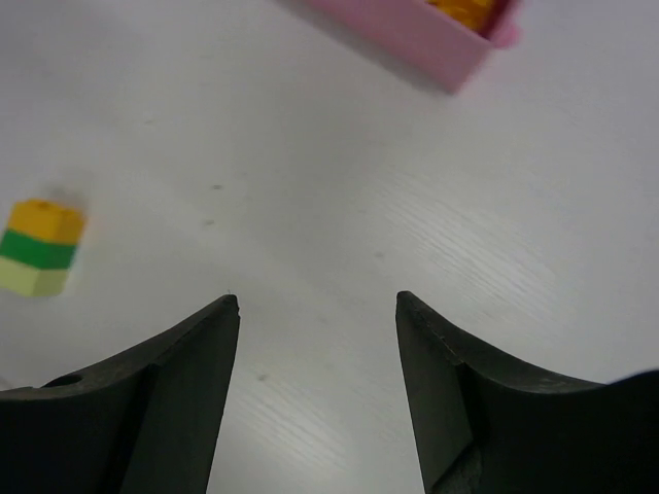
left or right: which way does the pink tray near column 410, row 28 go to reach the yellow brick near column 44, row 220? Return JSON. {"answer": "left"}
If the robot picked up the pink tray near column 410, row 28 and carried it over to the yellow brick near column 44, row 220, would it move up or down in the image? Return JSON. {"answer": "down"}
